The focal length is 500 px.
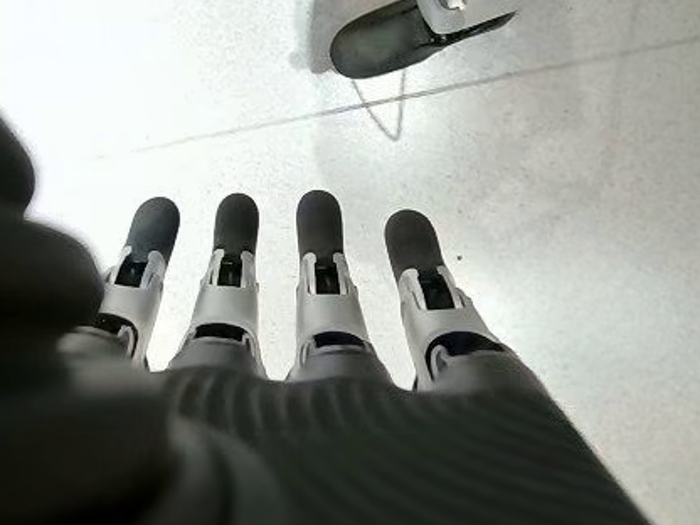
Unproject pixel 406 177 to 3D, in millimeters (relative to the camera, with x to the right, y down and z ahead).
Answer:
(59, -93, 564)

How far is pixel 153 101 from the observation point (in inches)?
21.34

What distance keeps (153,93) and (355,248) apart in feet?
0.978

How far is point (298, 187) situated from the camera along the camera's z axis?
1.872 feet

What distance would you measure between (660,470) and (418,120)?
47.2 cm

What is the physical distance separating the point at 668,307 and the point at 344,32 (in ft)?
1.445

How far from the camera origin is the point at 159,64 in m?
0.528

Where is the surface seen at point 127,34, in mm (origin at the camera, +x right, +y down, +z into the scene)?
(-252, -263, 517)

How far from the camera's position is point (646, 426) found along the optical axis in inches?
25.35

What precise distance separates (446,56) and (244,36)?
8.34 inches

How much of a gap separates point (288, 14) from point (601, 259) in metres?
0.417

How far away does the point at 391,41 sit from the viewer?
0.469 meters

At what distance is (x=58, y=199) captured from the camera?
1.919ft

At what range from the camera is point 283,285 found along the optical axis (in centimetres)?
60.9

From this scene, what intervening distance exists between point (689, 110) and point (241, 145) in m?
0.443

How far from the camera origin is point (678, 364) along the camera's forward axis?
24.61 inches

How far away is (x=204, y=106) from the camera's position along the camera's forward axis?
543 millimetres

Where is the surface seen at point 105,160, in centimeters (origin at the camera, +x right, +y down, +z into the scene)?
(-30.1, -12.5, 56.7)
